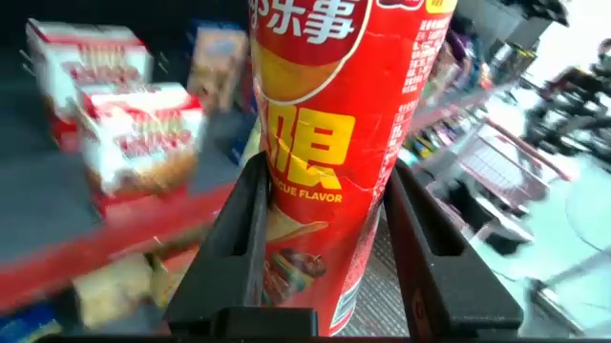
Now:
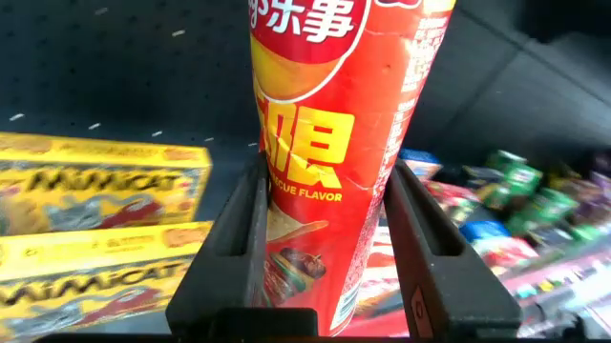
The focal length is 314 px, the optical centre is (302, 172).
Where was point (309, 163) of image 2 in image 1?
moved
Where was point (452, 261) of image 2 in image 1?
on the gripper
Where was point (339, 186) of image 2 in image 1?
moved
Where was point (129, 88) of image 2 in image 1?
out of view
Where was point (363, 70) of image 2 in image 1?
moved
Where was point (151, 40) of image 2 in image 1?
out of view
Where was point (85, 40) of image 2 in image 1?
out of view
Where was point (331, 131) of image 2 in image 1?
moved
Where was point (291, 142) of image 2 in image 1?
moved
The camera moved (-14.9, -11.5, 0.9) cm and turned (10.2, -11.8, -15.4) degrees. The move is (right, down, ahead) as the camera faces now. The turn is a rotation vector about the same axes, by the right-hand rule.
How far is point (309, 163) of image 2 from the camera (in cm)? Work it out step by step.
In image 1: it moved, so can't triangulate
Depth by eye ≈ 9.2 cm
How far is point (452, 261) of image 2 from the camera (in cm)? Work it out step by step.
In image 1: it moves with the camera, so can't triangulate
Depth by eye ≈ 8.0 cm
